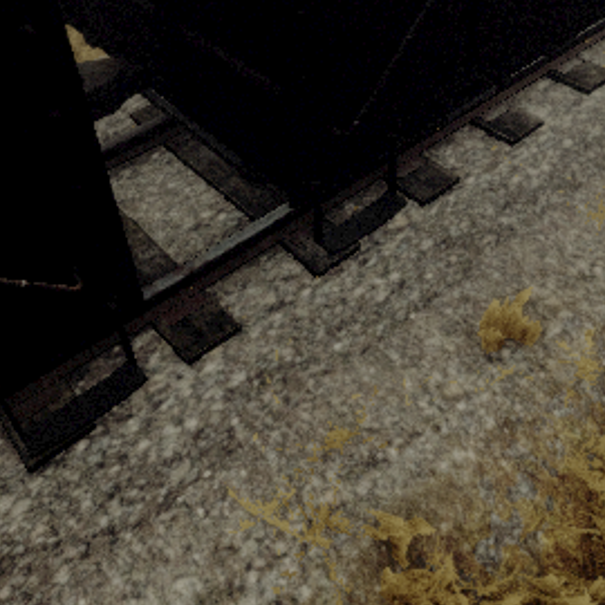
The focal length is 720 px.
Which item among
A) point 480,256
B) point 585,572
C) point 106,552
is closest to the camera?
point 106,552

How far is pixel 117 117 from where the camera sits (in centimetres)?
614

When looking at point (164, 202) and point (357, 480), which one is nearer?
point (357, 480)

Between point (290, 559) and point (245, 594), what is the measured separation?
274 millimetres

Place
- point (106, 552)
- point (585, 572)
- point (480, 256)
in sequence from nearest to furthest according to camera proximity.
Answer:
point (106, 552)
point (585, 572)
point (480, 256)

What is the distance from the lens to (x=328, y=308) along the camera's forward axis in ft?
15.6

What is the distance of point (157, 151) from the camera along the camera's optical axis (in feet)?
19.1

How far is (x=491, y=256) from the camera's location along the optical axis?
516cm

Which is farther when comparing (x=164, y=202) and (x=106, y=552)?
(x=164, y=202)

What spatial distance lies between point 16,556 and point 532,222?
3.93 metres

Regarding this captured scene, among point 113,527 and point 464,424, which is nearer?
point 113,527

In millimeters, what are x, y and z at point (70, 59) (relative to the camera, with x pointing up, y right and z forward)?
(835, -794, 2313)

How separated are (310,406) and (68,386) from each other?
1.44m

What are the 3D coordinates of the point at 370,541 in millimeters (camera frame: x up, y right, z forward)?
(-1183, 346, 4027)

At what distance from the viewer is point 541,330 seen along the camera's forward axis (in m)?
4.41

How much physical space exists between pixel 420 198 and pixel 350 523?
2.34m

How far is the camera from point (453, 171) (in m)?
5.52

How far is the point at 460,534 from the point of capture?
4.15m

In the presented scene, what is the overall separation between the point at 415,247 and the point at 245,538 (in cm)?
220

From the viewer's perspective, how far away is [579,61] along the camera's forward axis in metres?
6.28

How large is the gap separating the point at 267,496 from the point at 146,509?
0.65m

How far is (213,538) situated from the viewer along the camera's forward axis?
13.2 feet

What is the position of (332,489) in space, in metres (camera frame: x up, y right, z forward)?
(-0.96, 0.16, 4.16)
